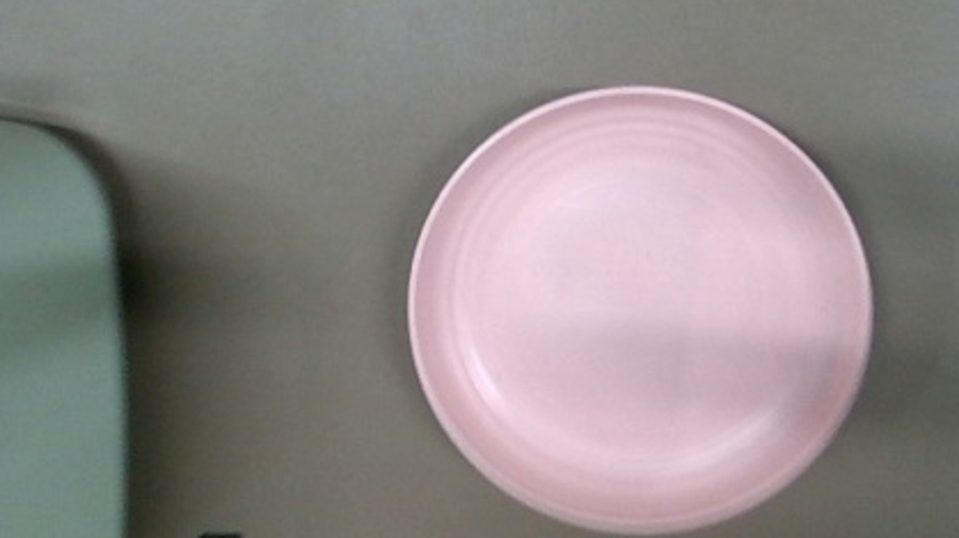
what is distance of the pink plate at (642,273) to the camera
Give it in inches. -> 15.8 in
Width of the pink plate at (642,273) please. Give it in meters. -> 0.203 m
